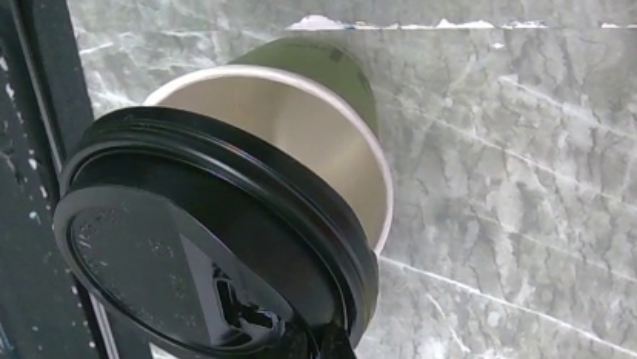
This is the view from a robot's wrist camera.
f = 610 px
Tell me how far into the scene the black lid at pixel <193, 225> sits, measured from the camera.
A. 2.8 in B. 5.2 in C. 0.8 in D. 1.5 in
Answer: B. 5.2 in
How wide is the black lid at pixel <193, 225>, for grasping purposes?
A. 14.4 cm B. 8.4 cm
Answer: B. 8.4 cm
